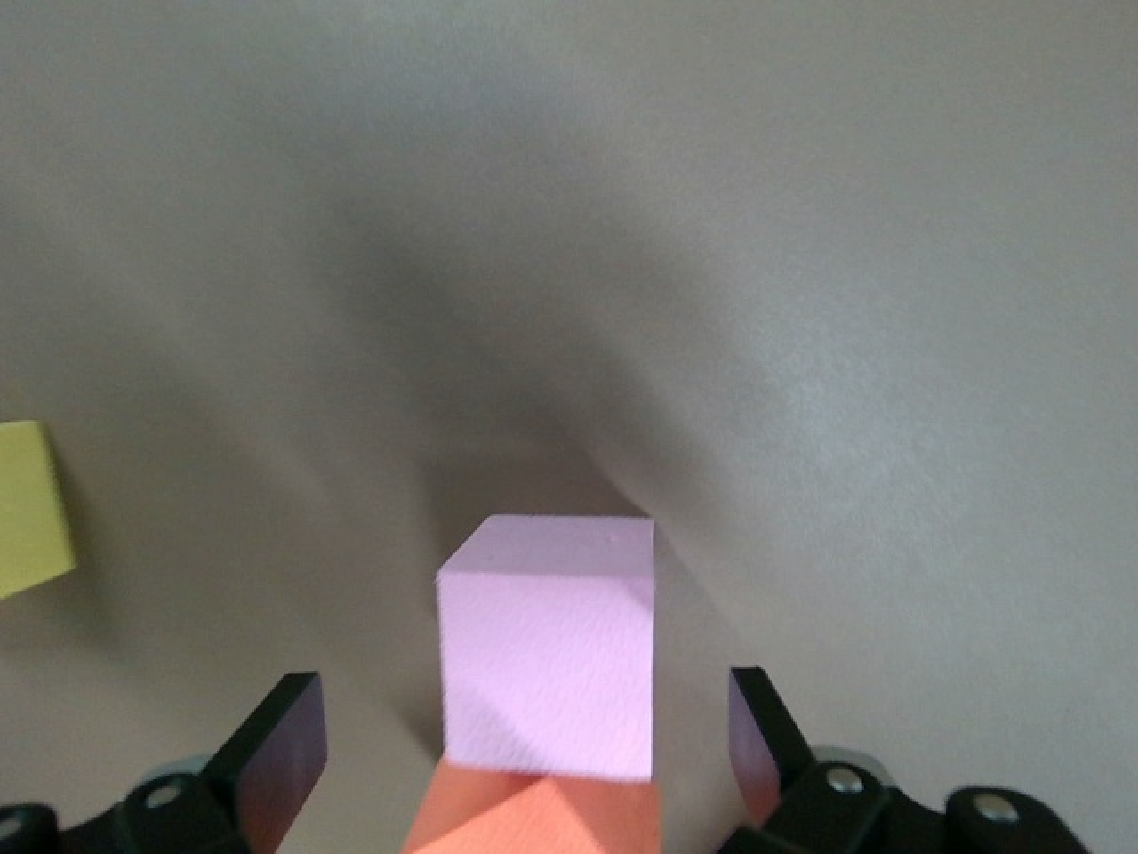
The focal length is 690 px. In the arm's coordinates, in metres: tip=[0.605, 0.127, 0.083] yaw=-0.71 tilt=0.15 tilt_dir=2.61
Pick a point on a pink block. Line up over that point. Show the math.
Pink block: pixel (548, 643)
Going straight down, the gripper lands at: (544, 638)
Offset right in the image ≈ 0.001 m
Offset up in the image ≈ -0.002 m
Image right, in the arm's axes = (cos(yaw), sin(yaw)) = (cos(-0.71), sin(-0.71)) = (0.758, -0.652)
Image up, in the arm's axes = (-sin(yaw), cos(yaw)) = (0.652, 0.758)
Move = offset right × image right + offset up × image up = 0.001 × (0.758, -0.652) + (-0.002) × (0.652, 0.758) = (-0.001, -0.002) m
Goal = tip + move = (0.605, 0.127) + (-0.001, -0.002) = (0.604, 0.125) m
Length of the move = √((-0.001)² + (-0.002)²) = 0.002 m
Already lined up (within 0.02 m)? 0.002 < 0.02, so yes
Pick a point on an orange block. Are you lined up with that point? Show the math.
Orange block: pixel (534, 813)
Going straight down, the gripper lands at: (544, 638)
Offset right in the image ≈ -0.004 m
Offset up in the image ≈ -0.055 m
Image right, in the arm's axes = (cos(yaw), sin(yaw)) = (cos(-0.71), sin(-0.71)) = (0.758, -0.652)
Image up, in the arm's axes = (-sin(yaw), cos(yaw)) = (0.652, 0.758)
Move = offset right × image right + offset up × image up = -0.004 × (0.758, -0.652) + (-0.055) × (0.652, 0.758) = (-0.039, -0.039) m
Goal = tip + move = (0.605, 0.127) + (-0.039, -0.039) = (0.566, 0.088) m
Length of the move = √((-0.039)² + (-0.039)²) = 0.055 m
Lined up (within 0.02 m)? 0.055 ≥ 0.02, so no
